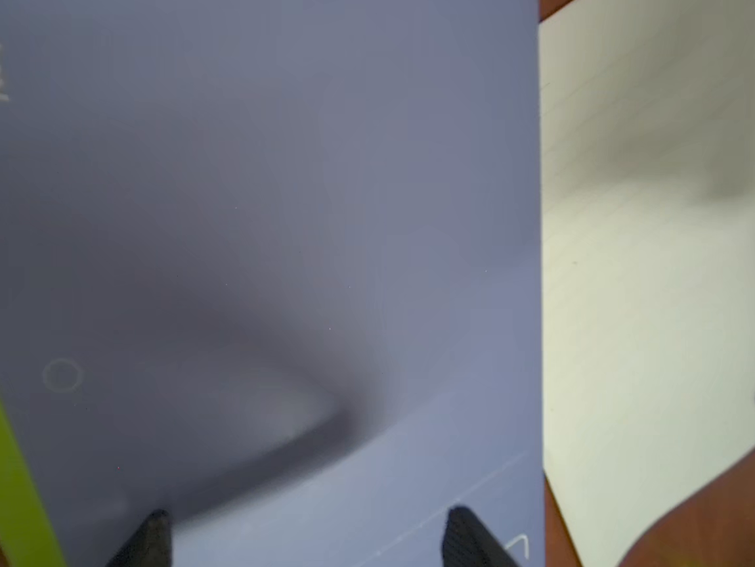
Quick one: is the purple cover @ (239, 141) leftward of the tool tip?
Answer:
Yes.
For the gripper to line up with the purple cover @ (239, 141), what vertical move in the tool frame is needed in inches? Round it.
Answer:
Moving 3 in up aligns it.
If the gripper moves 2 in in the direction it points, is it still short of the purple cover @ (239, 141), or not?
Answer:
No.
